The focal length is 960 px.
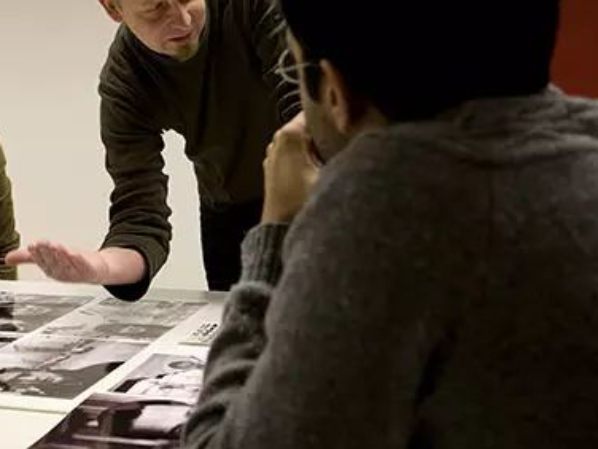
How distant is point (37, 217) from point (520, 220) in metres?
2.93

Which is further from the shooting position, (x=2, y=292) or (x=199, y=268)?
(x=199, y=268)

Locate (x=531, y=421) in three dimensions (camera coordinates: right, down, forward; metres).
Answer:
(0.14, 0.12, 0.61)

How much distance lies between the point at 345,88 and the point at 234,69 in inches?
46.0

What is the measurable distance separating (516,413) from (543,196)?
14cm

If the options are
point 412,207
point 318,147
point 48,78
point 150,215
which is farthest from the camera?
point 48,78

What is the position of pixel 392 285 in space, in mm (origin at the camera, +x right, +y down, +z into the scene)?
(56, 37, 587)

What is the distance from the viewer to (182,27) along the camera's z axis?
166cm

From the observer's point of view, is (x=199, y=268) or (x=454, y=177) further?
(x=199, y=268)

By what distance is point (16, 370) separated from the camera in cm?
135

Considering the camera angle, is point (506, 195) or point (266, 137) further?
point (266, 137)

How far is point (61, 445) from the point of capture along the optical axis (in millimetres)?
1097

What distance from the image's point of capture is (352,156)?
613mm

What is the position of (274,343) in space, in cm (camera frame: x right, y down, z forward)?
(-2, 8, 63)

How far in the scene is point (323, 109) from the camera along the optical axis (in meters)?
0.70

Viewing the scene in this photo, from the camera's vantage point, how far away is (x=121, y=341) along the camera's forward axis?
1.50 m

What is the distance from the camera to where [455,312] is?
0.59 meters

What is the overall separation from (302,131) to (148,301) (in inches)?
41.0

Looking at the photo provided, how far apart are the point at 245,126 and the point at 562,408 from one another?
132cm

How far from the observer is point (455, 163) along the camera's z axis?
590mm

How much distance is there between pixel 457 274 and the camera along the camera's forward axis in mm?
586

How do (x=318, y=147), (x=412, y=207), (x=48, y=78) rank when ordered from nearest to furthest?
1. (x=412, y=207)
2. (x=318, y=147)
3. (x=48, y=78)

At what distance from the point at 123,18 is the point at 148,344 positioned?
60 centimetres
